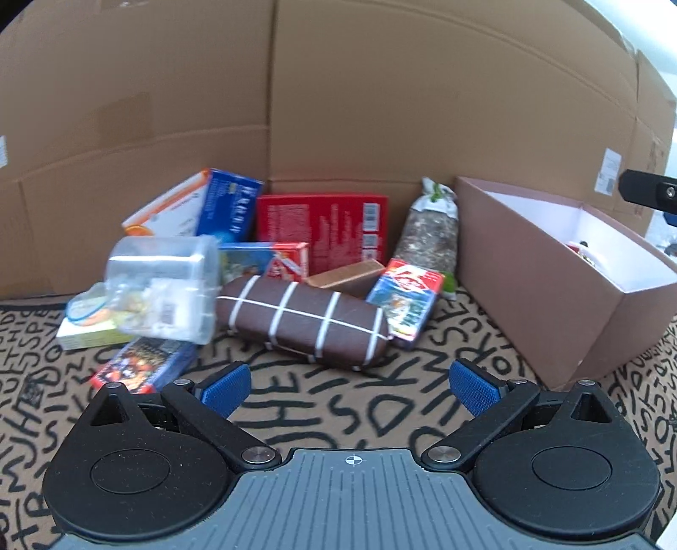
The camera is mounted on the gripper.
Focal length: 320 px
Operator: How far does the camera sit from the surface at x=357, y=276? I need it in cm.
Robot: 31.7 cm
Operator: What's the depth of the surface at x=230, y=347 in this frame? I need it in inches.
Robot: 10.5 in
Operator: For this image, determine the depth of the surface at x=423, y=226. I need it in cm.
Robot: 34.6 cm
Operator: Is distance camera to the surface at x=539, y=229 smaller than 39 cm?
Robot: yes
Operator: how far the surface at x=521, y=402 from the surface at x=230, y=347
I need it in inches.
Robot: 9.8 in
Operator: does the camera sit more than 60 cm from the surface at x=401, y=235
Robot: no
